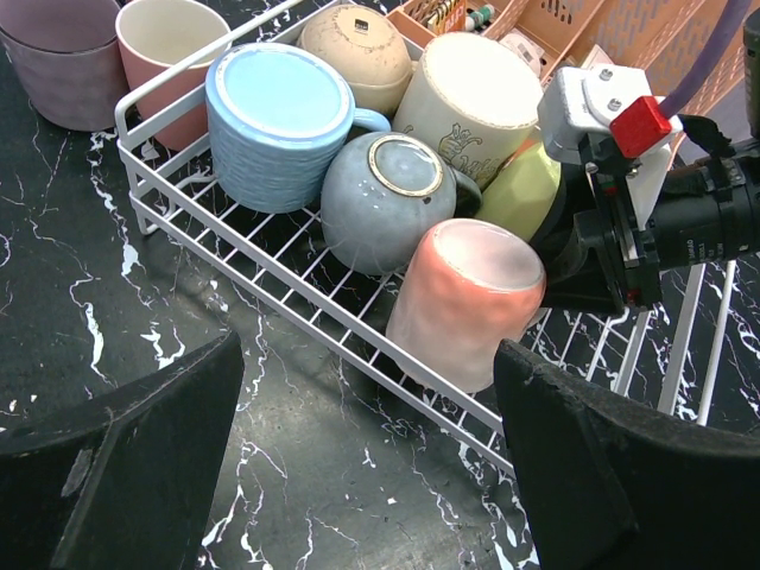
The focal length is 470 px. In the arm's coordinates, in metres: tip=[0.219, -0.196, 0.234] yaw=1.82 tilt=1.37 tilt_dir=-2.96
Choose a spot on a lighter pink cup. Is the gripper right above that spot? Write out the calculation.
Lighter pink cup: pixel (159, 32)
Spot straight below the gripper: (278, 451)
Error right in the picture ~ -0.134 m
Error up in the picture ~ 0.296 m
Picture right, in the arm's axes = (cos(yaw), sin(yaw)) = (cos(1.82), sin(1.82)) = (-0.247, 0.969)
Picture up, in the arm's axes = (-sin(yaw), cos(yaw)) = (-0.969, -0.247)
Move = error right * picture right + error up * picture up = -0.134 * (-0.247, 0.969) + 0.296 * (-0.969, -0.247) = (-0.254, -0.203) m
Target = tip + move = (0.219, -0.196) + (-0.254, -0.203) = (-0.035, -0.399) m
Distance to move = sqrt((-0.254)**2 + (-0.203)**2) = 0.325 m
Lined up (within 0.02 m)? 0.325 >= 0.02, so no
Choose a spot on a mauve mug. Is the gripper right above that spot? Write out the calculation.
Mauve mug: pixel (59, 42)
Spot straight below the gripper: (278, 451)
Error right in the picture ~ -0.221 m
Error up in the picture ~ 0.314 m
Picture right, in the arm's axes = (cos(yaw), sin(yaw)) = (cos(1.82), sin(1.82)) = (-0.247, 0.969)
Picture up, in the arm's axes = (-sin(yaw), cos(yaw)) = (-0.969, -0.247)
Move = error right * picture right + error up * picture up = -0.221 * (-0.247, 0.969) + 0.314 * (-0.969, -0.247) = (-0.250, -0.292) m
Target = tip + move = (0.219, -0.196) + (-0.250, -0.292) = (-0.031, -0.488) m
Distance to move = sqrt((-0.250)**2 + (-0.292)**2) = 0.384 m
Lined up (within 0.02 m)? 0.384 >= 0.02, so no
